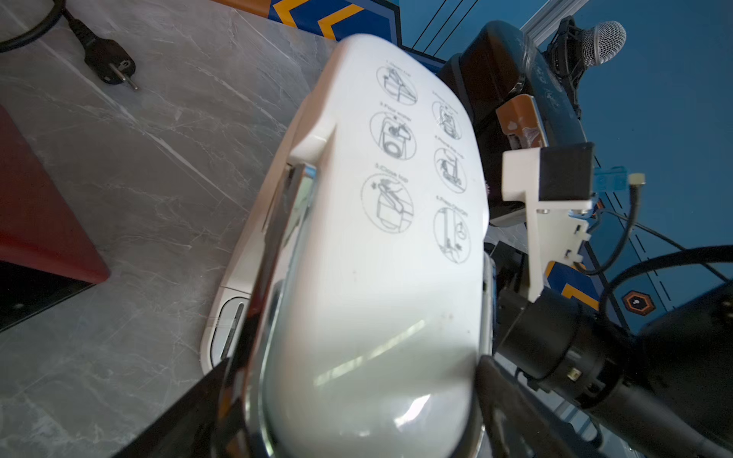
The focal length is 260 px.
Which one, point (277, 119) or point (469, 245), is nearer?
point (469, 245)

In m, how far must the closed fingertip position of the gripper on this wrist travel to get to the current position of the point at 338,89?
0.100

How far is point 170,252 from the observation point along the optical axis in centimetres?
25.7

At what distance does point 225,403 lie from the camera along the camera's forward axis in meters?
0.061

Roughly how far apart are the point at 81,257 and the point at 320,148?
228 mm

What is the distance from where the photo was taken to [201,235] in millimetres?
275

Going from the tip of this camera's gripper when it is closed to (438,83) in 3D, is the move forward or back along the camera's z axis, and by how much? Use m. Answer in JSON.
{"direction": "forward", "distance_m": 0.039}

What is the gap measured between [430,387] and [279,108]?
389 millimetres

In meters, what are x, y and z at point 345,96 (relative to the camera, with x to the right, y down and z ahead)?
(-0.005, -0.046, 0.099)

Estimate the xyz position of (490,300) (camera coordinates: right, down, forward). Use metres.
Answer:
(0.054, 0.029, 0.104)

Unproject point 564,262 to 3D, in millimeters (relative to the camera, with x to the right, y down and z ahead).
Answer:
(135, 23, 167)

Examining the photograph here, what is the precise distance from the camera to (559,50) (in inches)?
14.76

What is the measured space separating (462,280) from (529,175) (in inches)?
4.25

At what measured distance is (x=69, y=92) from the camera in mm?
260

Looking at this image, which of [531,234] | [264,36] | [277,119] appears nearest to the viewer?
[531,234]

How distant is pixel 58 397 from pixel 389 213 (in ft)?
0.951

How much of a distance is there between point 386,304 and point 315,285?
0.023 m

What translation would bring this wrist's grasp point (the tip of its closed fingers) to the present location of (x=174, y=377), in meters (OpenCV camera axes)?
(-0.164, 0.077, 0.133)

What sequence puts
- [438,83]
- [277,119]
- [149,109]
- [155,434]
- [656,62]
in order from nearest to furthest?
[155,434] < [438,83] < [149,109] < [277,119] < [656,62]

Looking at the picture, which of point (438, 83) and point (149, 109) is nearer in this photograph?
point (438, 83)

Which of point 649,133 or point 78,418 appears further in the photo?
point 649,133

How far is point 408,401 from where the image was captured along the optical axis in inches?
3.05

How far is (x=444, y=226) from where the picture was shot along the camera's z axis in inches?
3.83

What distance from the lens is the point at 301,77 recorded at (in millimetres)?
420

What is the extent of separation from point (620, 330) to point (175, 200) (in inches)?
15.42

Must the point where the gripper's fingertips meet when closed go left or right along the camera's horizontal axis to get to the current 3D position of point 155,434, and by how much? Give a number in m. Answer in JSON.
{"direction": "left", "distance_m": 0.049}

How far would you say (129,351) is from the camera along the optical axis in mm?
220
